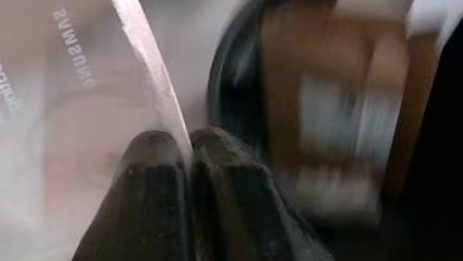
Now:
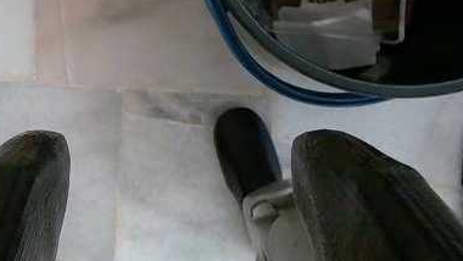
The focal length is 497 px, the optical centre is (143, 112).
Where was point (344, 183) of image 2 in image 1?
on the gripper
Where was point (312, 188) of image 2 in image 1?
on the gripper
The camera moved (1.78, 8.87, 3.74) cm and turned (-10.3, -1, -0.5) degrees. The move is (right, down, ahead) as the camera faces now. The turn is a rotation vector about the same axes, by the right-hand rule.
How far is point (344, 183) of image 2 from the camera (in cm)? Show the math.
Match in image 1: it moves with the camera, so can't triangulate
Depth by eye ≈ 7.8 cm
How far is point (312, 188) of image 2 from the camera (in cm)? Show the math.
Match in image 1: it moves with the camera, so can't triangulate
Depth by eye ≈ 9.2 cm
